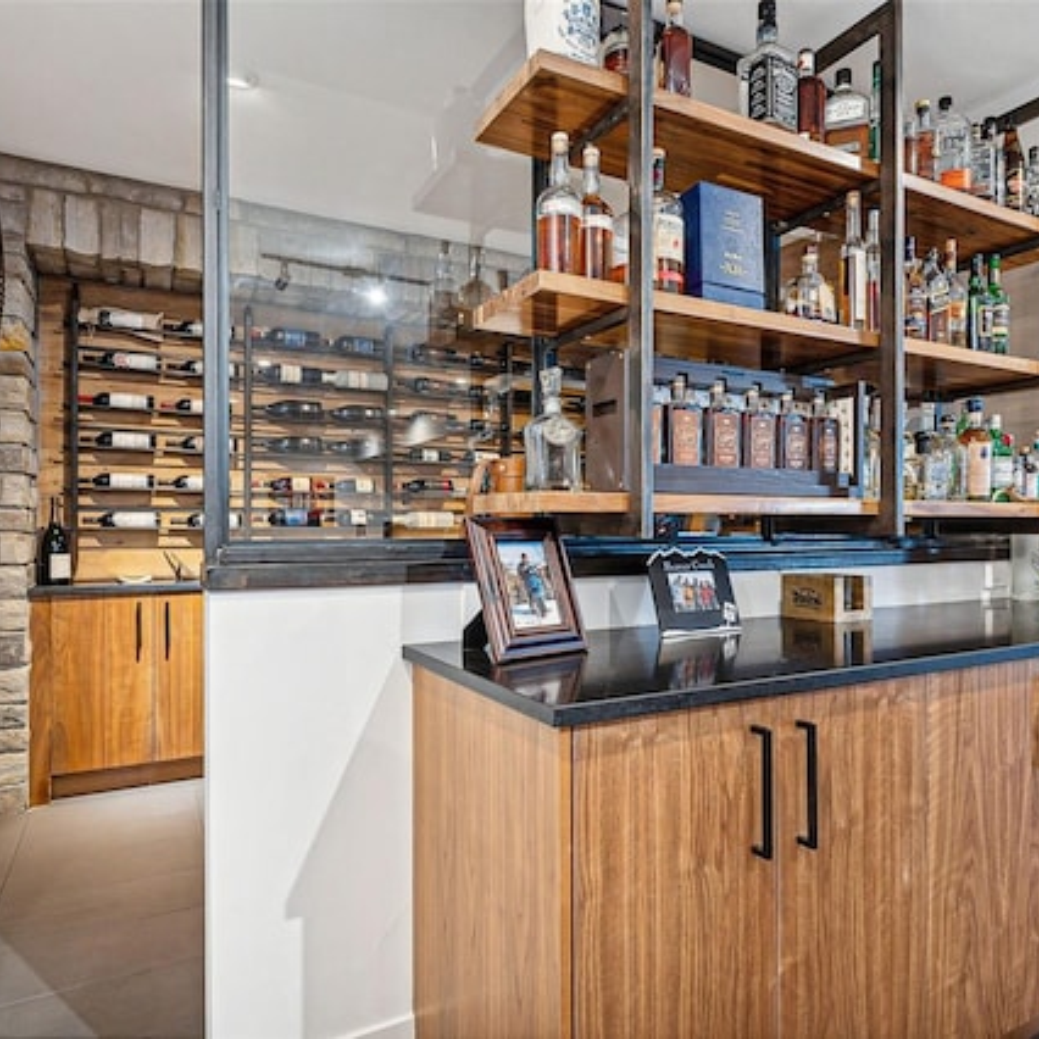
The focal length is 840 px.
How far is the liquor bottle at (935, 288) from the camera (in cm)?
222.5
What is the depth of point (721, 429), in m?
1.836
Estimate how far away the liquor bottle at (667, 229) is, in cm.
172.9
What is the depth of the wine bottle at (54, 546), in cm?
376.4
